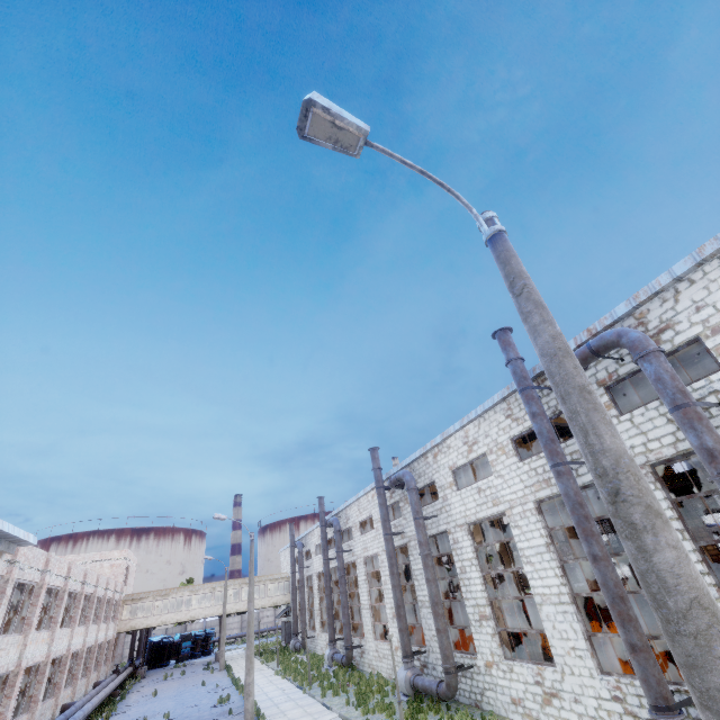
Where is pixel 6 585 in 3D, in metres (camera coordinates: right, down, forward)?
(-14.93, 9.52, 15.19)

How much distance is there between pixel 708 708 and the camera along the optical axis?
221 centimetres

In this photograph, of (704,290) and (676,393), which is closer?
(676,393)

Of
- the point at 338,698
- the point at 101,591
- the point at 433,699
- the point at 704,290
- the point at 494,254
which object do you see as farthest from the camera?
the point at 101,591

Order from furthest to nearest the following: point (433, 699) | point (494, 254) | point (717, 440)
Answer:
point (433, 699) → point (717, 440) → point (494, 254)

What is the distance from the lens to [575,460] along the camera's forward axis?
40.6ft

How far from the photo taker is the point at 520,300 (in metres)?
3.92

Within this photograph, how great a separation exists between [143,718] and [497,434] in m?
26.8

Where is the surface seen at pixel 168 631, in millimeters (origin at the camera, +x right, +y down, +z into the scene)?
(-31070, 44008, 58312)

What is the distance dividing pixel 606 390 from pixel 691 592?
431 inches

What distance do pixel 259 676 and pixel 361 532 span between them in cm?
1510

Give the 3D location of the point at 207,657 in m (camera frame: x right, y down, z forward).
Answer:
(-20.01, 39.06, 47.25)

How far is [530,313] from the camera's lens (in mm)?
3785

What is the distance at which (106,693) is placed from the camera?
86.3 feet

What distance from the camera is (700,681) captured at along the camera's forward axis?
2.25 metres

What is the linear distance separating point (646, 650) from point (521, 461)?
21.0ft

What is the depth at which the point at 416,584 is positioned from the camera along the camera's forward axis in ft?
67.6

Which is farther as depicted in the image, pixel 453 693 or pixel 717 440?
pixel 453 693

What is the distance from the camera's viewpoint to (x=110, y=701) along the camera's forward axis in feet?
90.8

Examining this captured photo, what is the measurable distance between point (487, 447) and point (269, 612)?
6720 centimetres

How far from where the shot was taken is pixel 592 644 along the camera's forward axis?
454 inches

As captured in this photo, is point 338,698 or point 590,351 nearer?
point 590,351

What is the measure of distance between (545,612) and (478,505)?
446cm
